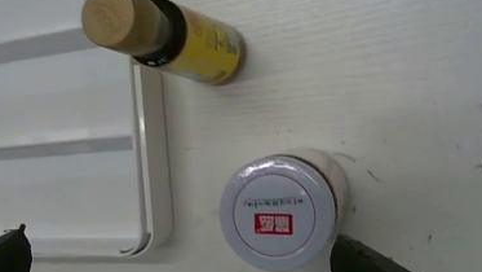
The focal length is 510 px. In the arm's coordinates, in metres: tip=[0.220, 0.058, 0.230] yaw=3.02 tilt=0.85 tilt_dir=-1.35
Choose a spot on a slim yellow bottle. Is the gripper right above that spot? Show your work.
Slim yellow bottle: at (169, 38)
Going straight down, the gripper lands at: (275, 195)
Error right in the picture ~ -0.052 m
Error up in the picture ~ 0.080 m
Picture right, in the arm's axes = (cos(yaw), sin(yaw)) = (cos(3.02), sin(3.02)) = (-0.993, 0.121)
Picture up, in the arm's axes = (-sin(yaw), cos(yaw)) = (-0.121, -0.993)
Move = error right * picture right + error up * picture up = -0.052 * (-0.993, 0.121) + 0.080 * (-0.121, -0.993) = (0.042, -0.086) m
Goal = tip + move = (0.220, 0.058) + (0.042, -0.086) = (0.262, -0.028) m
Length of the move = sqrt(0.042**2 + (-0.086)**2) = 0.096 m
Lined up (within 0.02 m)? 0.096 >= 0.02, so no
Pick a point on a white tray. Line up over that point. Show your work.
White tray: at (7, 122)
Going straight down, the gripper lands at: (275, 195)
Error right in the picture ~ -0.255 m
Error up in the picture ~ 0.041 m
Picture right, in the arm's axes = (cos(yaw), sin(yaw)) = (cos(3.02), sin(3.02)) = (-0.993, 0.121)
Picture up, in the arm's axes = (-sin(yaw), cos(yaw)) = (-0.121, -0.993)
Move = error right * picture right + error up * picture up = -0.255 * (-0.993, 0.121) + 0.041 * (-0.121, -0.993) = (0.248, -0.072) m
Goal = tip + move = (0.220, 0.058) + (0.248, -0.072) = (0.468, -0.014) m
Length of the move = sqrt(0.248**2 + (-0.072)**2) = 0.258 m
Lined up before moving (within 0.02 m)? 0.258 >= 0.02, so no
